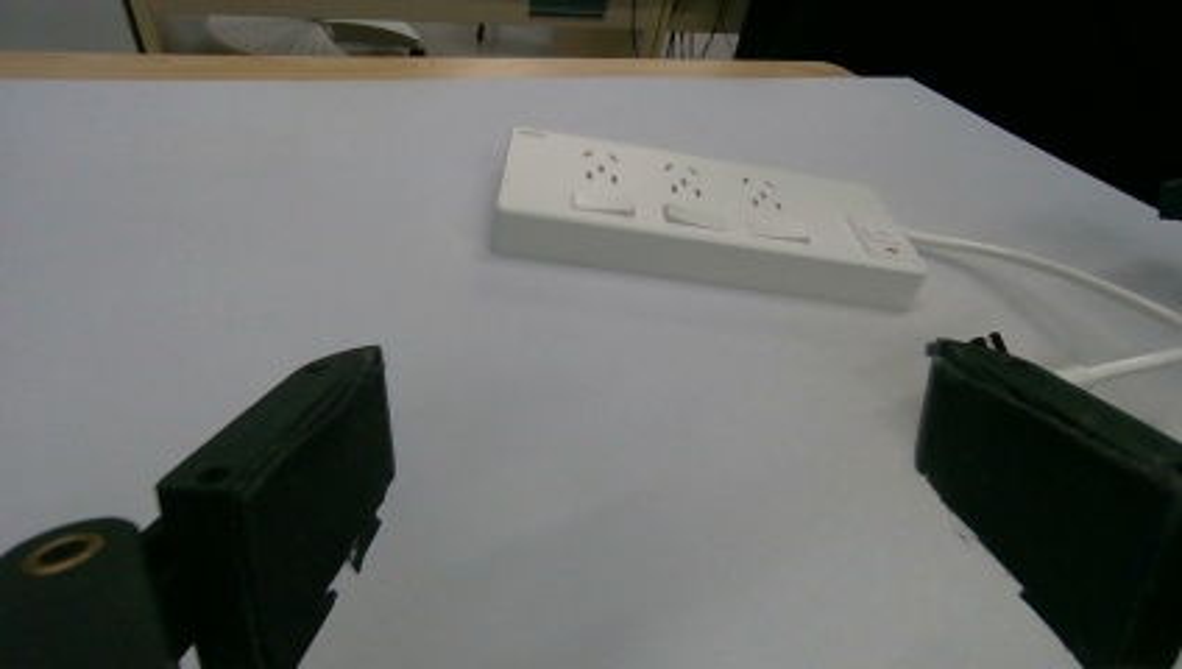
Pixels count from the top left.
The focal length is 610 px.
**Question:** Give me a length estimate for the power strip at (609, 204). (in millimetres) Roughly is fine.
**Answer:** 207 mm

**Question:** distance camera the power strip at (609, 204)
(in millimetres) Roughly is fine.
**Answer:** 282 mm

